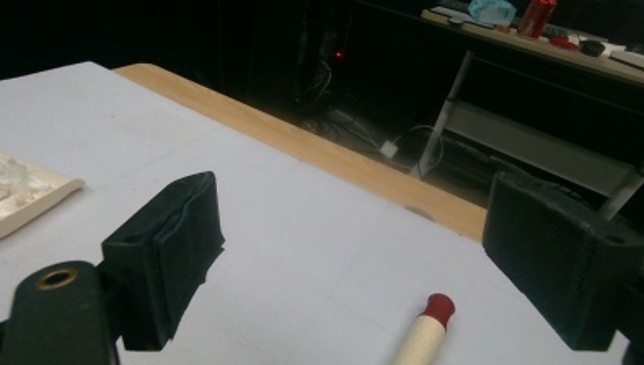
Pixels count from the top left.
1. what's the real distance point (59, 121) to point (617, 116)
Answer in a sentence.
The vector from point (59, 121) to point (617, 116) has a length of 1675 mm.
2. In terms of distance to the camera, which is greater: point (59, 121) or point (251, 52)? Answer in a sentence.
Checking point (59, 121) against point (251, 52), the farther from the camera turns out to be point (251, 52).
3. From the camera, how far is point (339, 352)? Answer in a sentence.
From the viewpoint of this photo, point (339, 352) is 251 mm away.
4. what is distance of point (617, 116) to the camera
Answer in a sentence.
Point (617, 116) is at a depth of 1304 mm.
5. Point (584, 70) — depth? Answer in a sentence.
Seen from the camera, point (584, 70) lies at a depth of 850 mm.
